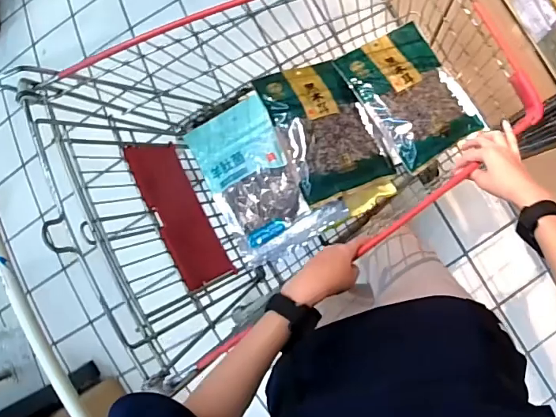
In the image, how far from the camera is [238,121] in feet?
3.20

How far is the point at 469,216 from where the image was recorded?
4.784 ft

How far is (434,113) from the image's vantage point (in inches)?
36.80

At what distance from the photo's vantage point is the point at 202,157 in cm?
99.8

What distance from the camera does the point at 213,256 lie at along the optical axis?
889 mm

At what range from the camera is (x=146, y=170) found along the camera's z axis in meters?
0.82

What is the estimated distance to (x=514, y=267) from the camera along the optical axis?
1406 mm

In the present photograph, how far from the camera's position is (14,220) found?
1.68 meters
